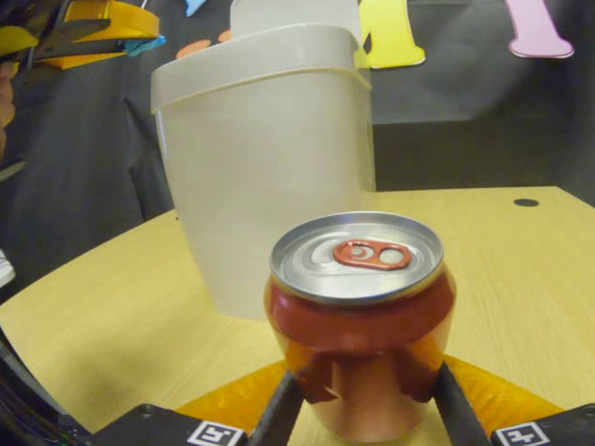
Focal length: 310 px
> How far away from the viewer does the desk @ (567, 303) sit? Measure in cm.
18.9 cm from the camera.
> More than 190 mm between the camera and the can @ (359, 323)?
No
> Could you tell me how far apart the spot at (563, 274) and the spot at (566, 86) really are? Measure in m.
~0.538 m
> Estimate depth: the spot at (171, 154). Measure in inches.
Close to 9.9 in.
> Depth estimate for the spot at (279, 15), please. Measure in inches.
Close to 13.3 in.
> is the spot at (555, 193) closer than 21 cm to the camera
No
